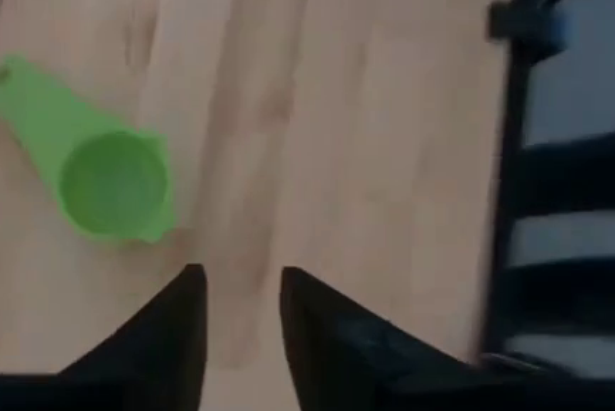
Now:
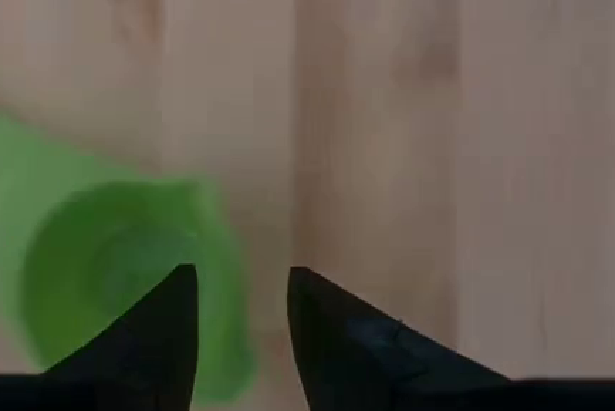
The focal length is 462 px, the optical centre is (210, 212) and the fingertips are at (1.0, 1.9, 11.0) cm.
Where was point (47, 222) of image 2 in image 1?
[84, 152]
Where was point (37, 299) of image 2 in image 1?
[70, 191]
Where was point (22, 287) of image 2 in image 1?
[65, 182]
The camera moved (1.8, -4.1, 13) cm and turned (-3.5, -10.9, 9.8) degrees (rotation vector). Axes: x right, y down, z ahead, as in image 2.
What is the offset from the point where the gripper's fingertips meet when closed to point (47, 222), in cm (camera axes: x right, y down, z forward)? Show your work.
Match in image 1: (84, 152)
Lens distortion: small
Without the rotation = (84, 152) rotated by (3.5, 10.9, -9.8) degrees = (163, 140)
Shift in x = 163 - 47 = 116 px
Pixels from centre = 163 - 210 = -47 px
Depth = (focal length * move right - pixels from centre * move ahead) / shift = (462 * 1.8 - (-47) * 13) / 116 = (831.6 - (-611)) / 116 = 1442.6 / 116 = 12.4 cm
Right of the camera = (x - centre x) * depth / focal length = (47 - 210) * 12.4 / 462 = -4.4 cm
Down from the camera = (y - centre y) * depth / focal length = (222 - 212) * 12.4 / 462 = 0.3 cm
Offset = (right, down, depth) - fingertips = (-4.4, 0.3, 12.4) - (1.0, 1.9, 11.0) = (-5.4, -1.6, 1.4) cm
Between the fingers? no
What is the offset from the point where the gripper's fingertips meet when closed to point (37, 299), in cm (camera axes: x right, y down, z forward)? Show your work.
Match in image 1: (70, 191)
Lens distortion: small
Without the rotation = (70, 191) rotated by (3.5, 10.9, -9.8) degrees = (157, 180)
Shift in x = 157 - 37 = 120 px
Pixels from centre = 157 - 210 = -53 px
Depth = (focal length * move right - pixels from centre * move ahead) / shift = (462 * 1.8 - (-53) * 13) / 120 = (831.6 - (-689)) / 120 = 1520.6 / 120 = 12.7 cm
Right of the camera = (x - centre x) * depth / focal length = (37 - 210) * 12.7 / 462 = -4.8 cm
Down from the camera = (y - centre y) * depth / focal length = (299 - 212) * 12.7 / 462 = 2.4 cm
Offset = (right, down, depth) - fingertips = (-4.8, 2.4, 12.7) - (1.0, 1.9, 11.0) = (-5.8, 0.5, 1.7) cm
Between the fingers? no
